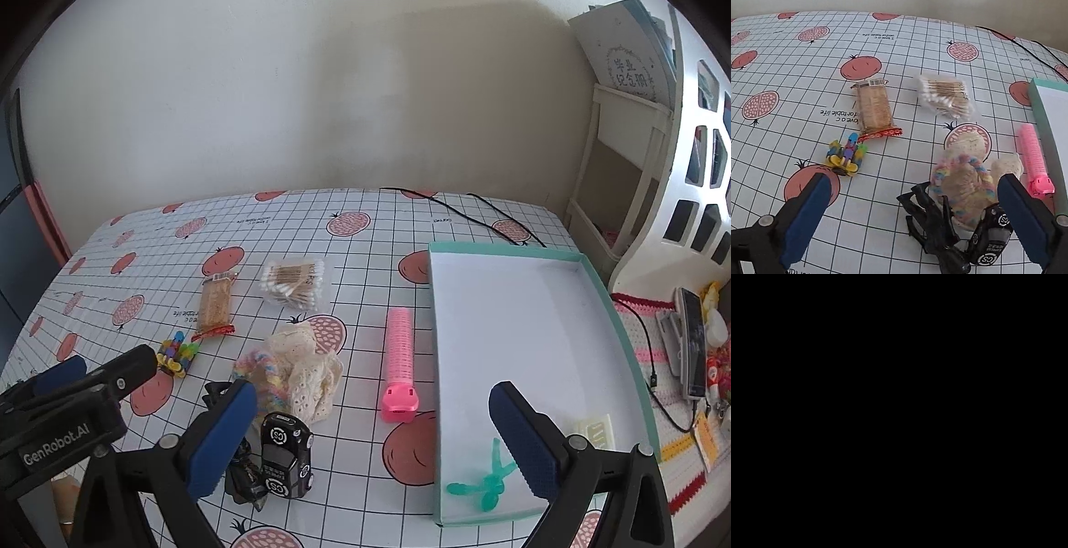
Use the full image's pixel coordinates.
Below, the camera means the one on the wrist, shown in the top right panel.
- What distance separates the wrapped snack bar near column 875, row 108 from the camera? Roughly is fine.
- 0.27 metres or so.
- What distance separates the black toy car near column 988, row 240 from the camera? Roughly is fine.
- 0.16 metres or so.
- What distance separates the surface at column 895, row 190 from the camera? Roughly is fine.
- 0.24 metres or so.
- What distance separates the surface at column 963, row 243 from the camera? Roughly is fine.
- 0.21 metres or so.
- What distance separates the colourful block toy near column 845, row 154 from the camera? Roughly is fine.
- 0.22 metres or so.
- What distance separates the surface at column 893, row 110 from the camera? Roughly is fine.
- 0.30 metres or so.
